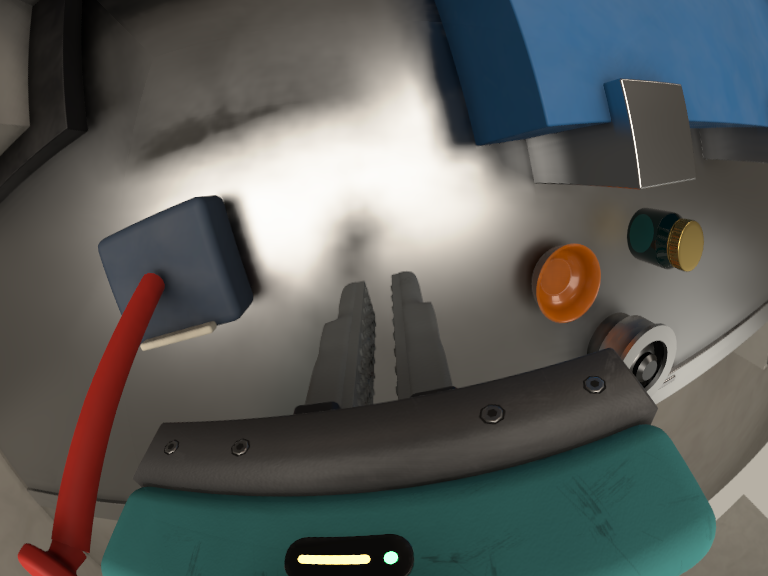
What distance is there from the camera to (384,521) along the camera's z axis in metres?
0.04

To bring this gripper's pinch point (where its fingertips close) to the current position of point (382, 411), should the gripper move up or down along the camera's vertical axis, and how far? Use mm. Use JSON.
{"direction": "down", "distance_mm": 20}

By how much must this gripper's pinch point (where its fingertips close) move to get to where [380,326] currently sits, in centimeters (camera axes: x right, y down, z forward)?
(-0.3, 3.8, 21.4)

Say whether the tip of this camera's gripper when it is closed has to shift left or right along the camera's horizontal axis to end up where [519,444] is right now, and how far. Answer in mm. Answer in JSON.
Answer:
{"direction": "right", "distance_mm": 23}

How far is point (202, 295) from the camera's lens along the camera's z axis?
279 millimetres

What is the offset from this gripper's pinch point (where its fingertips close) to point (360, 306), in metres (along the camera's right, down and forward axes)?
(-0.008, 0.003, -0.024)

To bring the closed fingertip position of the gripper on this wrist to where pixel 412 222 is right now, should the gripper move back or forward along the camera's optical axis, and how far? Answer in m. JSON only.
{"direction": "forward", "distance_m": 0.185}

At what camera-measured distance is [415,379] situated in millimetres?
86

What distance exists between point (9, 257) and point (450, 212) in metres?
0.64

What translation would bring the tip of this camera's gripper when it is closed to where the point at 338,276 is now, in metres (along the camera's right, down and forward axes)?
(-0.046, -0.016, 0.194)

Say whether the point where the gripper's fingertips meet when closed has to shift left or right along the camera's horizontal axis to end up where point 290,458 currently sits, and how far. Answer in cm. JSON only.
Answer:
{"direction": "left", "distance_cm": 1.7}

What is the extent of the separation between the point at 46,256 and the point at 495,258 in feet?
1.91

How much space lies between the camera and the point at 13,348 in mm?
326

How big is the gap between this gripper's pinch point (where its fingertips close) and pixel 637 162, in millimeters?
198

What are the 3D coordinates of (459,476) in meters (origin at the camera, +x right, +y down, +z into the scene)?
(0.012, 0.030, 0.048)

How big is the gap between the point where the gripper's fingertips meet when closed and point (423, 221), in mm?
203

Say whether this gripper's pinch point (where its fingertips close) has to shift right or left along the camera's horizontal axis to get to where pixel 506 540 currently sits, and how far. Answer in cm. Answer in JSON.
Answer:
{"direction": "right", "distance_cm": 1.7}

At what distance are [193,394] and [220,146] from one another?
0.30 metres

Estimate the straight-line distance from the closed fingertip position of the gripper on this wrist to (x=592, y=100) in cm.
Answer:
20.2

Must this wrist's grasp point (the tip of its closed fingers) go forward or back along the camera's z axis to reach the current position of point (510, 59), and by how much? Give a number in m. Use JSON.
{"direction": "forward", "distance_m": 0.043}
